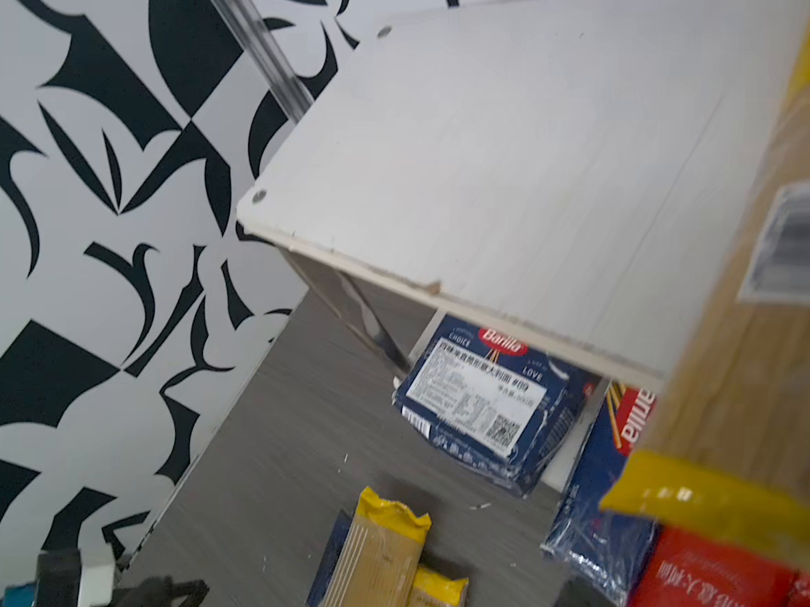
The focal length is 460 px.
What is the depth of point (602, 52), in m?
0.236
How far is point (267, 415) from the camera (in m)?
0.709
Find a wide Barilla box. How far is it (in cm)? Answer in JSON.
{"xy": [493, 399], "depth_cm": 40.8}
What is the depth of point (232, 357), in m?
0.815
